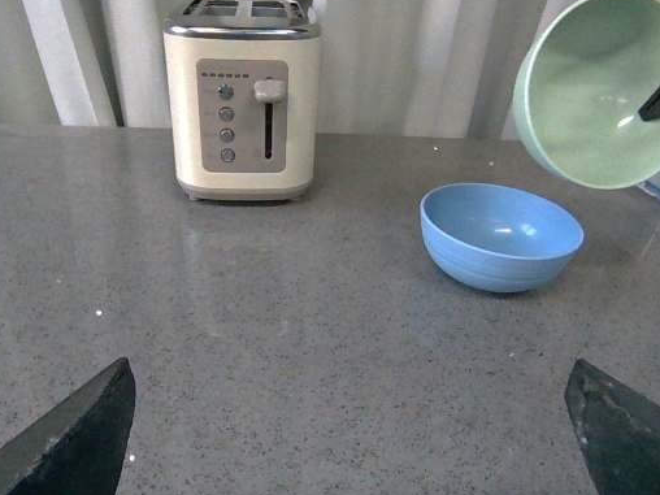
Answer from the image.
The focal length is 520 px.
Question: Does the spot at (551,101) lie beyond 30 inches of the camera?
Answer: No.

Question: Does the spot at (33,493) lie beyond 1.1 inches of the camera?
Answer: Yes.

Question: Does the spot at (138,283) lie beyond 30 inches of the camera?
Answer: No.

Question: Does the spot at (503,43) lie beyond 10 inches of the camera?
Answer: Yes.

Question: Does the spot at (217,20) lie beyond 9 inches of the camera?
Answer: Yes.

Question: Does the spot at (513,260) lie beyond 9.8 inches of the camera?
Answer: Yes.

